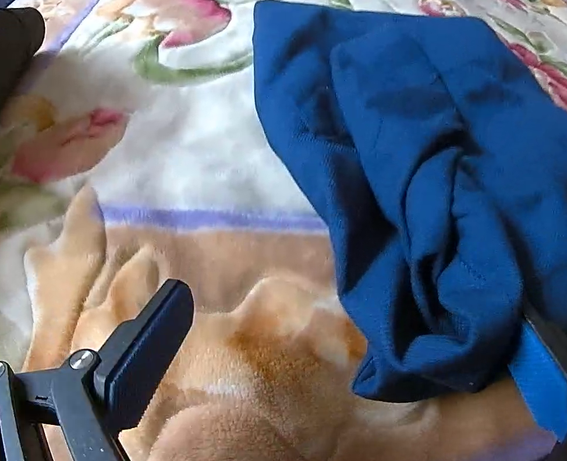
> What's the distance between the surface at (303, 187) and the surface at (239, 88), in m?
around 0.113 m
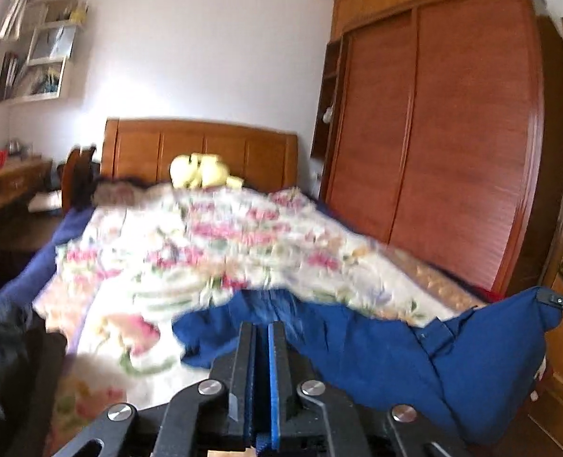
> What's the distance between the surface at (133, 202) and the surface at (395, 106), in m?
around 1.504 m
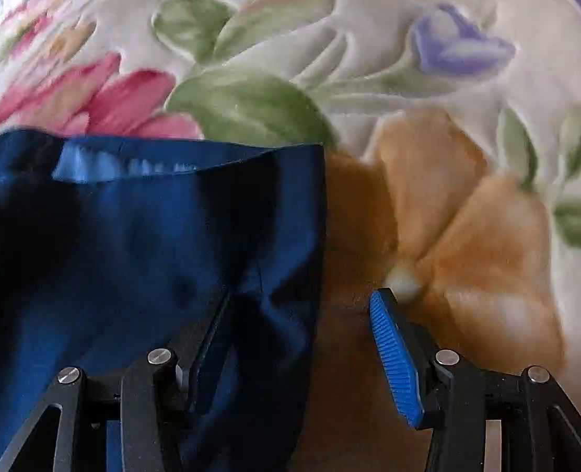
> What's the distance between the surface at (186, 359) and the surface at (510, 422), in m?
around 0.084 m
